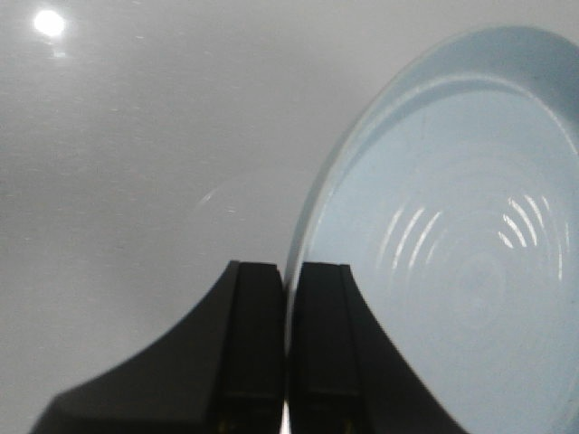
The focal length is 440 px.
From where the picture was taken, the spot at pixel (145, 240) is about 8.9 inches away.
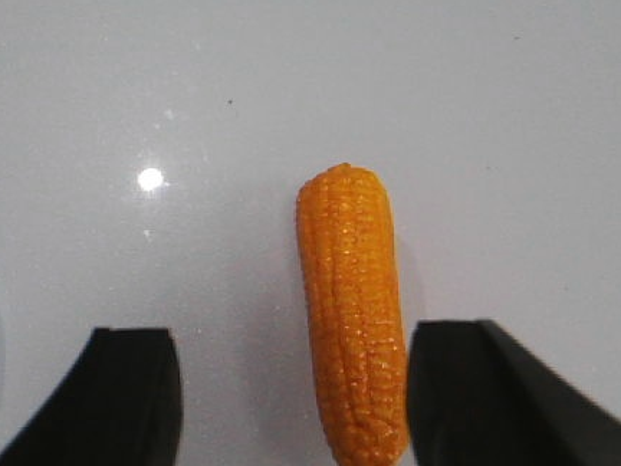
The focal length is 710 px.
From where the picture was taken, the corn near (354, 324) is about 11.2 inches away.
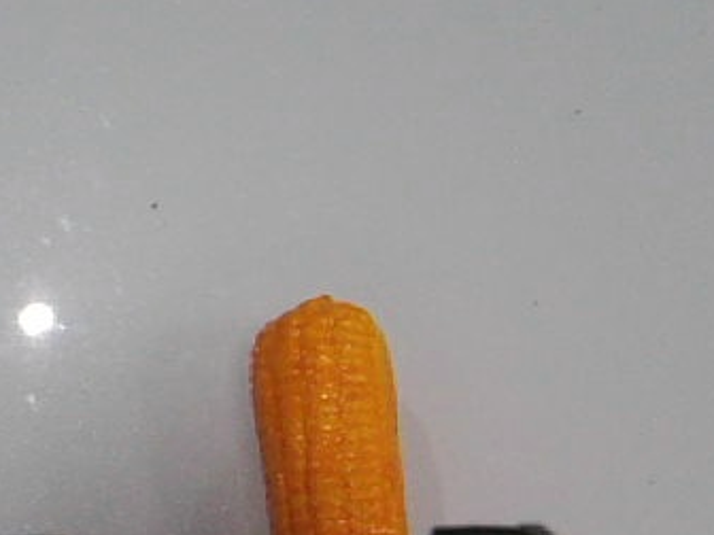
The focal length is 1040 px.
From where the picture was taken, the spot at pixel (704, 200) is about 15.4 inches away.
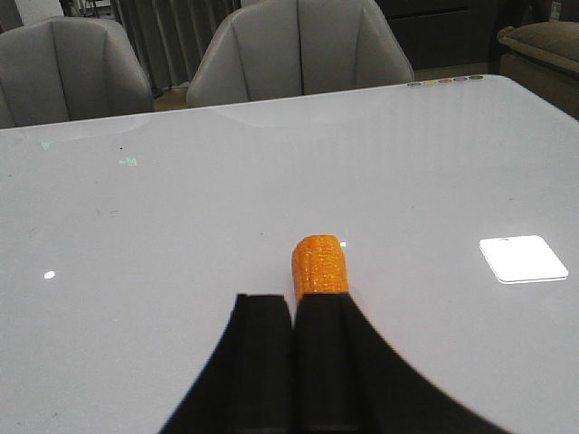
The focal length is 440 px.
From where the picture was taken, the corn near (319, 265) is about 13.0 inches away.
